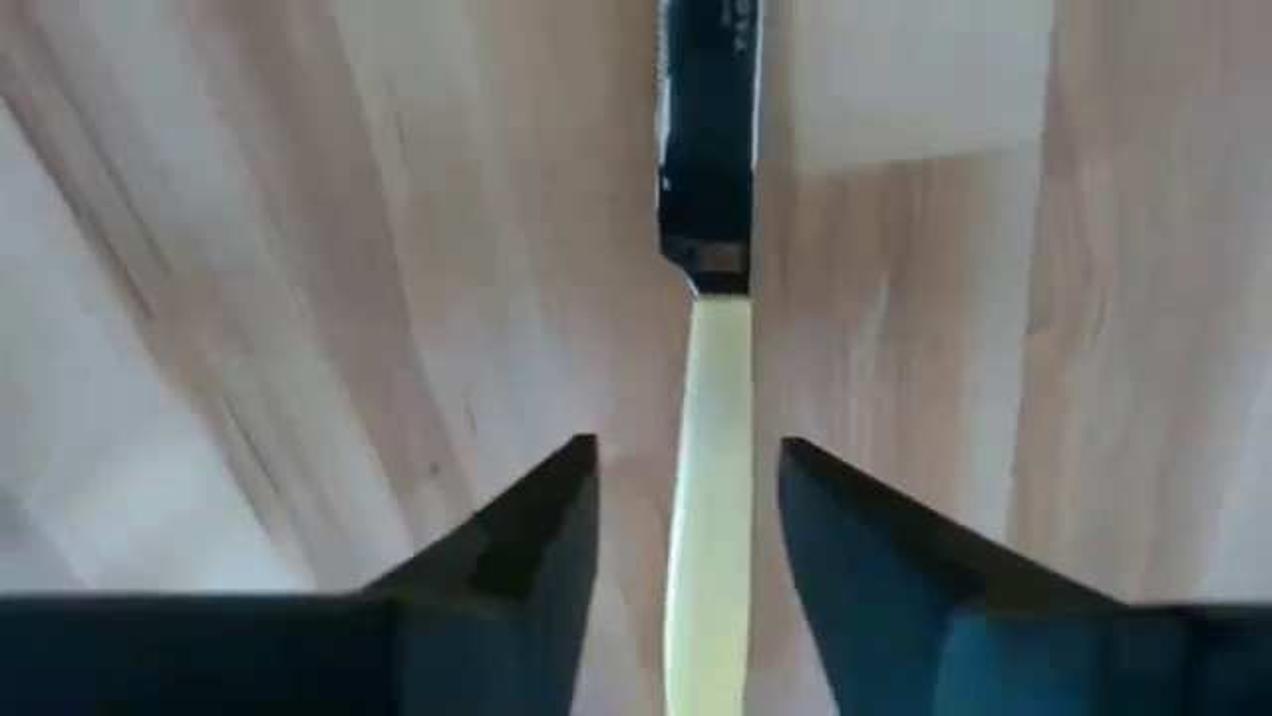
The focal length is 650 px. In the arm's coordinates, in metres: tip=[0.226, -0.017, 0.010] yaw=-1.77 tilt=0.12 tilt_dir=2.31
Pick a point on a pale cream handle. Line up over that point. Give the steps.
Pale cream handle: pixel (710, 458)
Where the gripper would land: (695, 448)
Gap right in the image: about 0.002 m
Gap up in the image: about -0.002 m
Image right, in the arm's axes = (cos(yaw), sin(yaw)) = (cos(-1.77), sin(-1.77)) = (-0.198, -0.980)
Image up, in the arm's axes = (-sin(yaw), cos(yaw)) = (0.980, -0.198)
Move = gap right * image right + gap up * image up = 0.002 * (-0.198, -0.980) + (-0.002) * (0.980, -0.198) = (-0.002, -0.002) m
Target = tip + move = (0.226, -0.017) + (-0.002, -0.002) = (0.224, -0.019) m
Length of the move = sqrt((-0.002)^2 + (-0.002)^2) = 0.003 m
Lined up before the move (within 0.02 m)? 0.003 < 0.02, so yes
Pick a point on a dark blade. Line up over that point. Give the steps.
Dark blade: pixel (708, 179)
Where the gripper would land: (695, 448)
Gap right in the image: about 0.000 m
Gap up in the image: about 0.045 m
Image right, in the arm's axes = (cos(yaw), sin(yaw)) = (cos(-1.77), sin(-1.77)) = (-0.198, -0.980)
Image up, in the arm's axes = (-sin(yaw), cos(yaw)) = (0.980, -0.198)
Move = gap right * image right + gap up * image up = 0.000 * (-0.198, -0.980) + 0.045 * (0.980, -0.198) = (0.044, -0.009) m
Target = tip + move = (0.226, -0.017) + (0.044, -0.009) = (0.270, -0.026) m
Length of the move = sqrt(0.044^2 + (-0.009)^2) = 0.045 m
Lined up before the move (within 0.02 m)? 0.045 >= 0.02, so no
